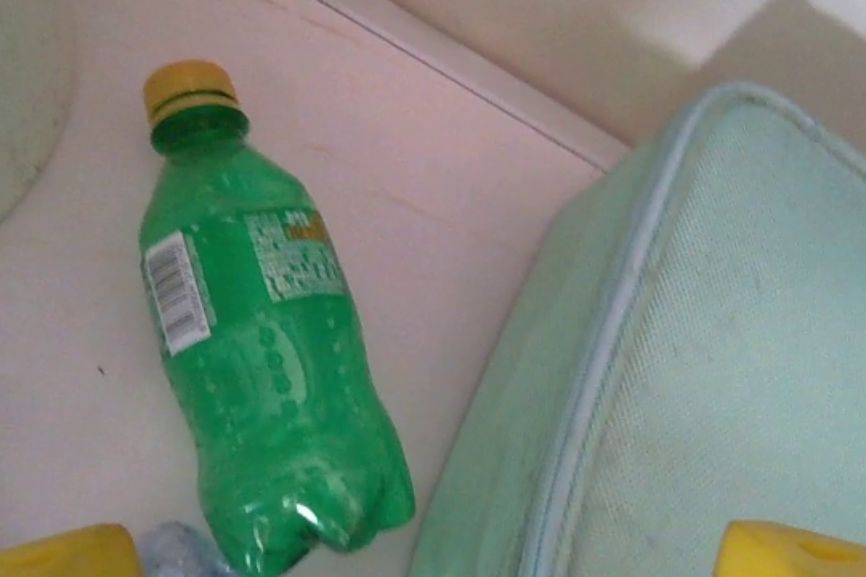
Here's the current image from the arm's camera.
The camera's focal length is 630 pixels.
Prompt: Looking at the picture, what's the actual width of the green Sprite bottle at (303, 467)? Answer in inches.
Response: 2.1in

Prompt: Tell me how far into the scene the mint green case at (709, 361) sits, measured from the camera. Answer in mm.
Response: 176mm

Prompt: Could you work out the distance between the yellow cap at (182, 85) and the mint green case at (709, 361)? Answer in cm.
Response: 18.1cm

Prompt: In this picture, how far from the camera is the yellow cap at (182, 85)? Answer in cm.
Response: 20.1cm

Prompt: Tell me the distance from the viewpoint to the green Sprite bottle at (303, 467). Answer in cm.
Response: 16.8cm

